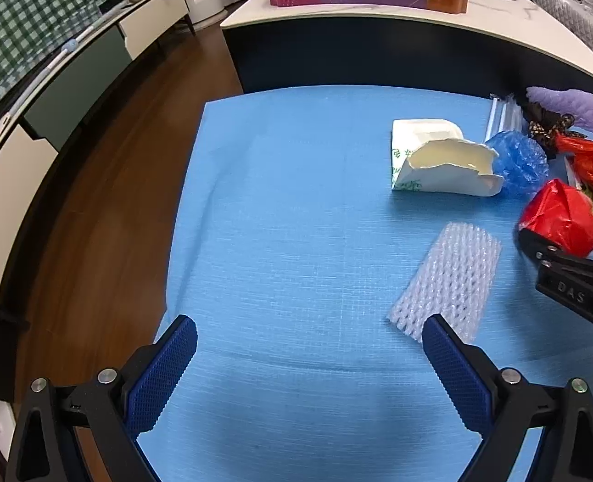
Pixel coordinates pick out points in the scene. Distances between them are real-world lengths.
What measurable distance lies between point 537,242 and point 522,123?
180mm

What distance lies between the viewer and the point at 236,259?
0.752 ft

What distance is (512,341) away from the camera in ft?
0.52

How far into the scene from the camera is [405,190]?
0.747ft

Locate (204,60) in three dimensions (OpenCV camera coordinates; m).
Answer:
(-0.453, -0.863, 1.107)

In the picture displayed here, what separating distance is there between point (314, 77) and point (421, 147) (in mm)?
212

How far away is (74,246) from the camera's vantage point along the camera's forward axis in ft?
2.40

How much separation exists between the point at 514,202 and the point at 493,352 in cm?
14.1

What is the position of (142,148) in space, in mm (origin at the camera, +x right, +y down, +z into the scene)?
(-564, -332, 875)

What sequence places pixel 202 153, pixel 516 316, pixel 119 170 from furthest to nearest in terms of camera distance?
pixel 119 170, pixel 202 153, pixel 516 316

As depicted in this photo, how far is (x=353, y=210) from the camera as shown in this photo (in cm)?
23.1

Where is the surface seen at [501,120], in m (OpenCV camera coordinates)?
(0.233, -0.139, 0.238)

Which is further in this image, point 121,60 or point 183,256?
point 121,60

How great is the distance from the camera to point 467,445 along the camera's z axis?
13.3 centimetres

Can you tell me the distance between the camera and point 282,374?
0.18 metres

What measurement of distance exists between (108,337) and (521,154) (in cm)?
85.5

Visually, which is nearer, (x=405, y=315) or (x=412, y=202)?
(x=405, y=315)

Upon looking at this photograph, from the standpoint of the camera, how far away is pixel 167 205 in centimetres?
73.2

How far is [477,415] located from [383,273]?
14.9cm

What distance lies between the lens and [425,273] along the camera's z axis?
6.98 inches

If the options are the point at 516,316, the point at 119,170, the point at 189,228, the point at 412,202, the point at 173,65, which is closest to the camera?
the point at 516,316

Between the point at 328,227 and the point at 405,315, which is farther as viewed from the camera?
the point at 328,227

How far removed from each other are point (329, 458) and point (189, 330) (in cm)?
13.7
